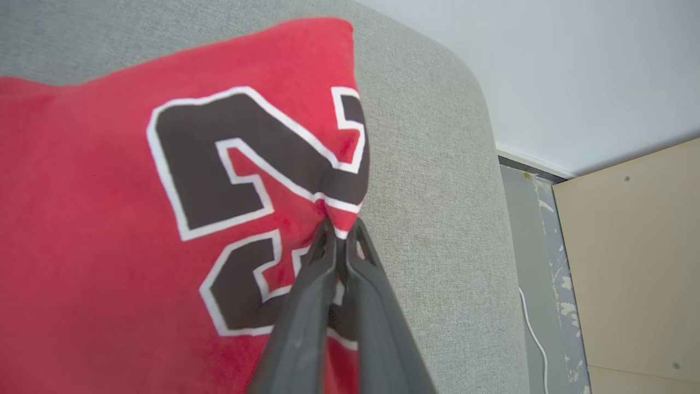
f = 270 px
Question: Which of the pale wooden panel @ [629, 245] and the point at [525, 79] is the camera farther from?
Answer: pale wooden panel @ [629, 245]

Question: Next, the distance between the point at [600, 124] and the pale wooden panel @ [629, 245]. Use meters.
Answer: 0.396

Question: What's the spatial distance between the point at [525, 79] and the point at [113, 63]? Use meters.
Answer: 0.627

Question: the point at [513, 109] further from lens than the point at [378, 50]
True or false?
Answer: true

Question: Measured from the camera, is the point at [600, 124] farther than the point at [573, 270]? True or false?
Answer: false

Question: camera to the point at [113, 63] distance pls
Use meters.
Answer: 0.139

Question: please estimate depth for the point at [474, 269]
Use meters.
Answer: 0.229

